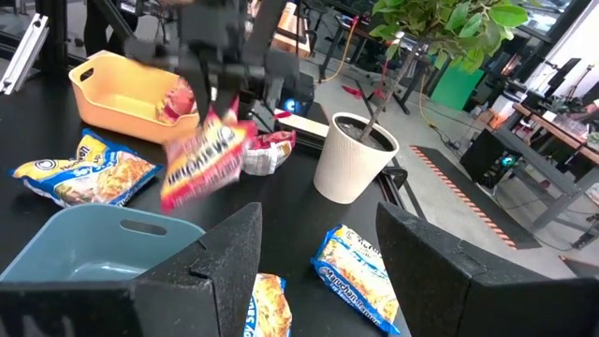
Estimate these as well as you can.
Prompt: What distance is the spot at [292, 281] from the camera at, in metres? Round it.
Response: 0.41

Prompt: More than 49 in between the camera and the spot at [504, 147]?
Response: yes

